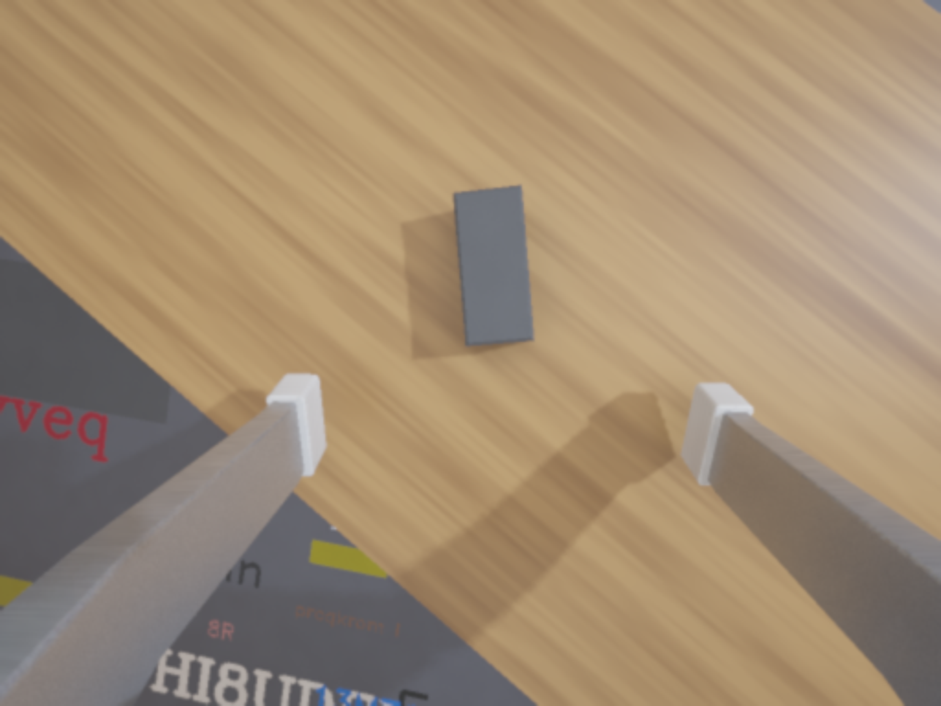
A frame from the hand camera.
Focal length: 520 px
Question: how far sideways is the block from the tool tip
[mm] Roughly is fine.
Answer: left by 4mm

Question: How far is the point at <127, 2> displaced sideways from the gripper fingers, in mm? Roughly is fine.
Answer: left by 132mm

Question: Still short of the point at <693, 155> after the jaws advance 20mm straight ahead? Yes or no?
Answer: yes

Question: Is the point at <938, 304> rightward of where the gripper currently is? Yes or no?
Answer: yes

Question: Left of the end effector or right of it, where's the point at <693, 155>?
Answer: right

